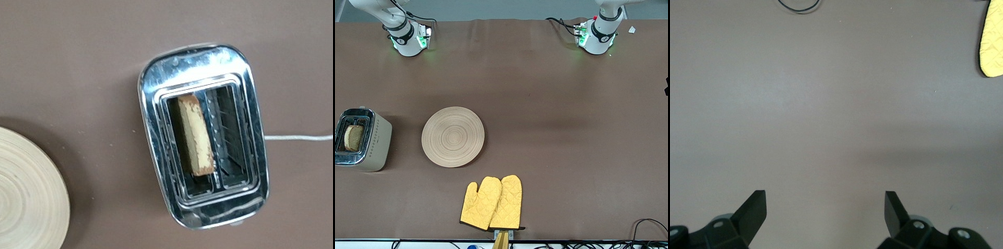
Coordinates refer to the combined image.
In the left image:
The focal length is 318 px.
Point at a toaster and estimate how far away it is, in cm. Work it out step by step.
Location: (204, 66)
Edge pixels: (188, 47), (222, 225)
Size in the image = √((222 − 188)² + (225 − 47)²) = 181 px
Physical size ≈ 24.7 cm
Distance = focal length × physical size ÷ size in the image = 318 × 24.7 ÷ 181 = 43.4 cm
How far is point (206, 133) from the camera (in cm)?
42.0
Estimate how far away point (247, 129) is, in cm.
44.0
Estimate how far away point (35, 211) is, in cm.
56.3
